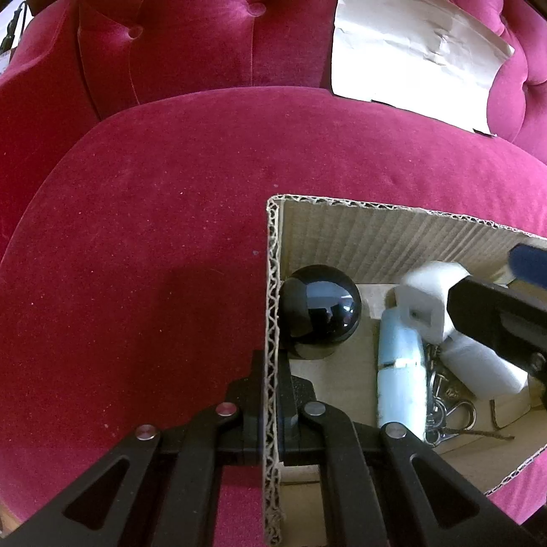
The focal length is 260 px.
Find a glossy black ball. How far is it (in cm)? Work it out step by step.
Pixel: (319, 304)
Endpoints: (319, 264), (320, 345)
Apparent span = √((320 - 319)² + (345 - 264)²) = 81 px
True span ≈ 3.4 cm
Distance = focal length · true span / apparent span = 260 · 3.4 / 81 = 10.9 cm
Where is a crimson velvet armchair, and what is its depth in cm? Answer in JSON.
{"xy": [104, 185], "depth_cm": 19.8}
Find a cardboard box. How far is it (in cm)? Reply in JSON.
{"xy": [375, 244], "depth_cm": 11.3}
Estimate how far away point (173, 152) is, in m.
0.21
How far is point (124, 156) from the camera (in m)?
0.22
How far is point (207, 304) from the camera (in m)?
0.15
